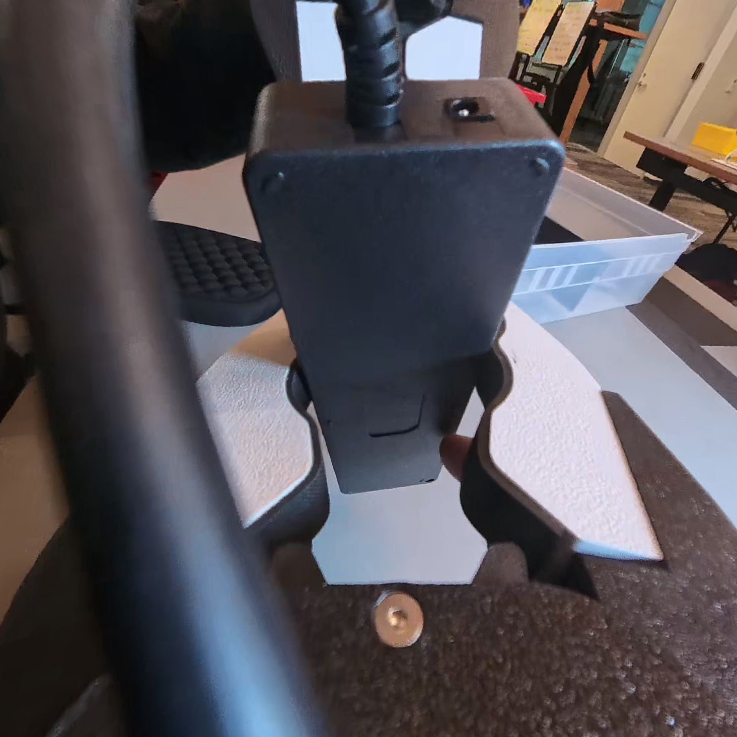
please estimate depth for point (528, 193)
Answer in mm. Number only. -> 60
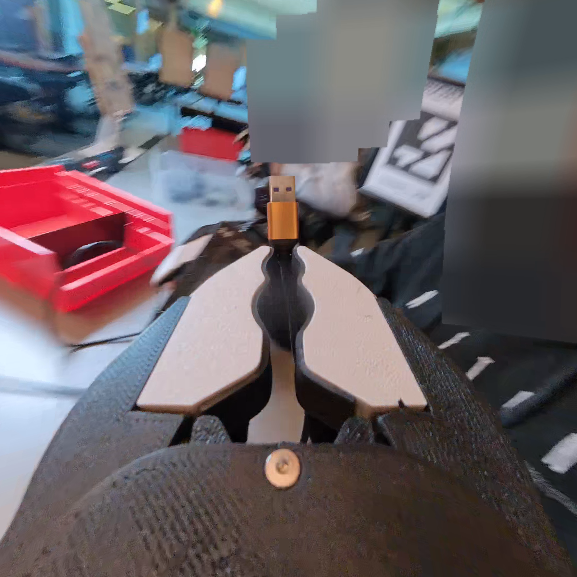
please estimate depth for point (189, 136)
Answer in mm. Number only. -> 1332
